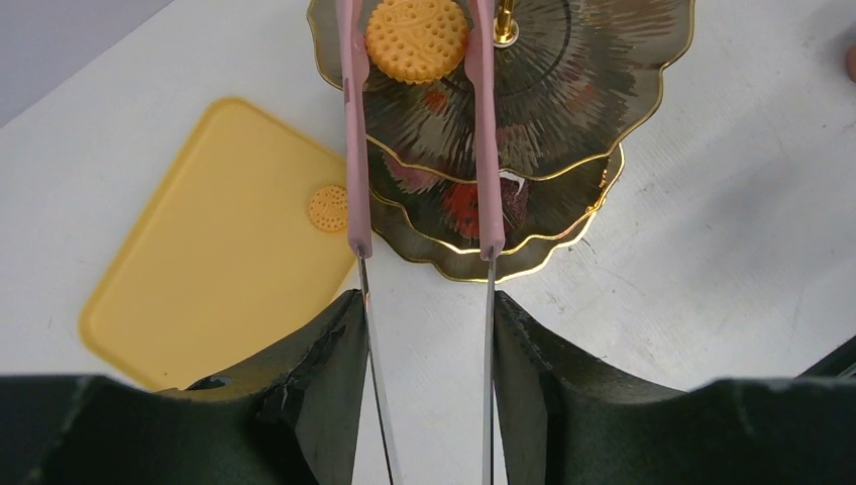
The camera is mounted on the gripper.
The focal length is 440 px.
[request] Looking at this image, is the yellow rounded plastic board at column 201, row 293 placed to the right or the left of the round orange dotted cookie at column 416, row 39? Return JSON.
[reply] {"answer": "left"}
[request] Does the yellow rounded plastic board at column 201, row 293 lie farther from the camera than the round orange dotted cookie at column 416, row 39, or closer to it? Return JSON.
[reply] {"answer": "farther"}
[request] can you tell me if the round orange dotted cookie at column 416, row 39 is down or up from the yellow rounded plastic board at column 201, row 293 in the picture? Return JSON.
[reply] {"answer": "up"}
